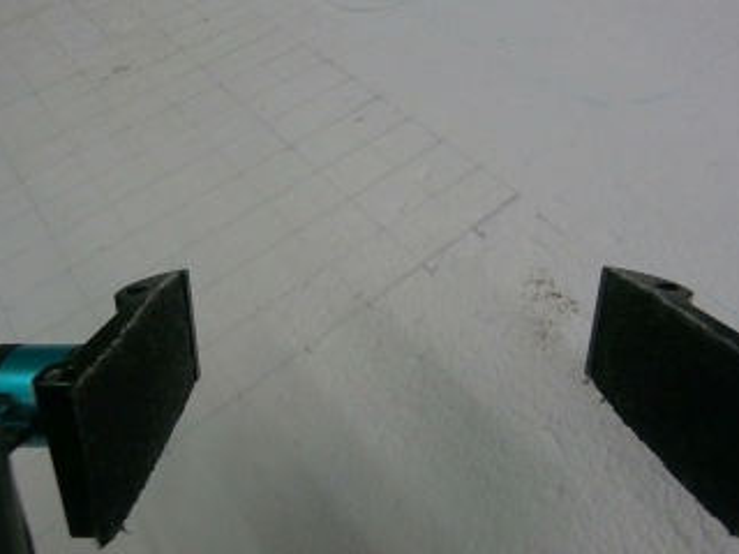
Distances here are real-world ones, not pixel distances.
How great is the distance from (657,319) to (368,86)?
0.17 m

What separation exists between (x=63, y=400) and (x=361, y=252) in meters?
0.12

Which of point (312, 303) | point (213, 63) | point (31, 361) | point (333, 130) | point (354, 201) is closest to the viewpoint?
point (31, 361)

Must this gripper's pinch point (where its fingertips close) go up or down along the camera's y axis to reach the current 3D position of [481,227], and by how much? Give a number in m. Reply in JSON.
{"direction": "up", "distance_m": 0.026}

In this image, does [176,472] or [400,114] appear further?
[400,114]

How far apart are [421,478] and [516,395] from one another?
3.5cm

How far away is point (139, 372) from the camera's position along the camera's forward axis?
0.08 meters

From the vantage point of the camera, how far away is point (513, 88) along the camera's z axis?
0.716 ft

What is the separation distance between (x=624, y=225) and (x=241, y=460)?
144 mm

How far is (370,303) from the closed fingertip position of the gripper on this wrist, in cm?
4.6

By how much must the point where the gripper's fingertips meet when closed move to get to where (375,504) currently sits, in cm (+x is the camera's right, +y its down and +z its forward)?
(0.0, 4.8, 1.3)

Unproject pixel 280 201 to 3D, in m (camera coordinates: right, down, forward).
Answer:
(-0.033, -0.028, 0.185)

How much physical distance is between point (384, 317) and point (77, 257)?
112mm

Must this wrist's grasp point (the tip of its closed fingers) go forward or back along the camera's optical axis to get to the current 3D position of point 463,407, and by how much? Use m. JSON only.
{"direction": "forward", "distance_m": 0.026}

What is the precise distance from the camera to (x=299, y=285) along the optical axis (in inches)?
6.45

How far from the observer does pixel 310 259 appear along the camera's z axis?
0.17 meters

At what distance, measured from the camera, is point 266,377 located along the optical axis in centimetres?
14.5

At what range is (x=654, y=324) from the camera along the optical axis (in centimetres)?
8.5

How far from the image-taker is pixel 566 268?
165 millimetres

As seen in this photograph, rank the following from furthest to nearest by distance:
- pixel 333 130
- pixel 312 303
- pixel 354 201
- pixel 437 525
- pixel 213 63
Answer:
pixel 213 63 → pixel 333 130 → pixel 354 201 → pixel 312 303 → pixel 437 525

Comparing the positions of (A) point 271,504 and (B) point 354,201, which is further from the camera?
(B) point 354,201

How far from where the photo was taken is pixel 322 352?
150 millimetres

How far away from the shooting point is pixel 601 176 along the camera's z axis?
18.8 cm

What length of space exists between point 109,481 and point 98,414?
0.034ft

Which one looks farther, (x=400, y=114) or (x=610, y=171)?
(x=400, y=114)

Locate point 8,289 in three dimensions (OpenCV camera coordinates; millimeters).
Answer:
(-126, 4, 165)

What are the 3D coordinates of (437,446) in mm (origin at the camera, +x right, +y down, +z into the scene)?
(18, 45, 133)
